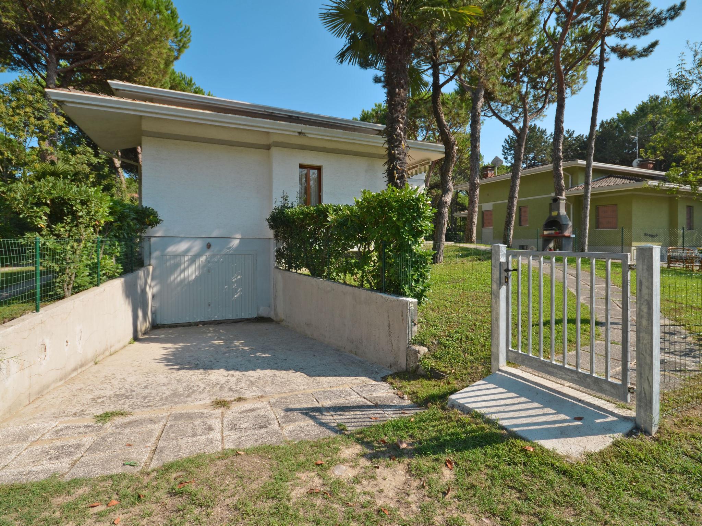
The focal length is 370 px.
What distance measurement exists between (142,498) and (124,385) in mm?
3181

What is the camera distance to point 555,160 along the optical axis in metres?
16.9

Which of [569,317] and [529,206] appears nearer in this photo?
[569,317]

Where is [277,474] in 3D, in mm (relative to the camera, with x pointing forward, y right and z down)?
(3053, -599, 1724)

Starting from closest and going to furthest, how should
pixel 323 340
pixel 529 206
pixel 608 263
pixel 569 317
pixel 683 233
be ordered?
pixel 608 263 → pixel 569 317 → pixel 323 340 → pixel 683 233 → pixel 529 206

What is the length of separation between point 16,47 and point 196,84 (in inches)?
316

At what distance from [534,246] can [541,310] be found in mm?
22312

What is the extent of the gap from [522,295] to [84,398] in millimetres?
8250

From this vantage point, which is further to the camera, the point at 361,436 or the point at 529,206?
the point at 529,206

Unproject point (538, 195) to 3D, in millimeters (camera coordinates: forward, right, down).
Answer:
(25031, 12535, -4499)

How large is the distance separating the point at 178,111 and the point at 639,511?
11.3 metres

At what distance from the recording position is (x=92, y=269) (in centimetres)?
686

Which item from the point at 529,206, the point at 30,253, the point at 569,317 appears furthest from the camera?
the point at 529,206

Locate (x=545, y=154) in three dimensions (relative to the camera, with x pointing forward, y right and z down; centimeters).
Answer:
(4750, 2461, -1371)

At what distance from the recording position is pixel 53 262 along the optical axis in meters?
5.77

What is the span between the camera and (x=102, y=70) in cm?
1639

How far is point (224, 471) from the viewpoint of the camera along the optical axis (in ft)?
10.2

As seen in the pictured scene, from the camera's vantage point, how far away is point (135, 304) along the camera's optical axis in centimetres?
896

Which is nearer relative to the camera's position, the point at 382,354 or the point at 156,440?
the point at 156,440

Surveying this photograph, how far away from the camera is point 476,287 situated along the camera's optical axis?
852 cm

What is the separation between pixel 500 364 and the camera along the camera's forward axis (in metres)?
4.54

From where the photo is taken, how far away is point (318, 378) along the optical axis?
5.64 meters

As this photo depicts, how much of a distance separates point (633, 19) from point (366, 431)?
20.7 meters
